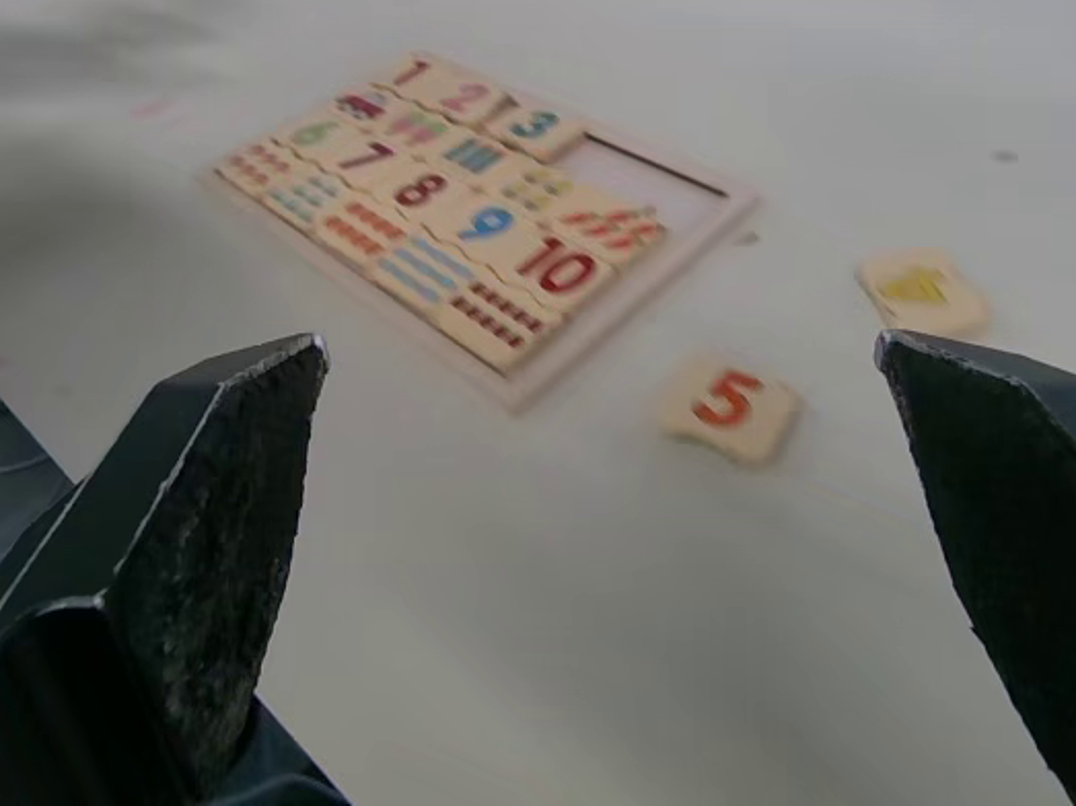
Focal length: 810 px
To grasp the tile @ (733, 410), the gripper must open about 3.5 centimeters.
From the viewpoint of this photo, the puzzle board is 30.0 centimeters away.
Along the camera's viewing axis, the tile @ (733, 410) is 22.9 centimeters out.
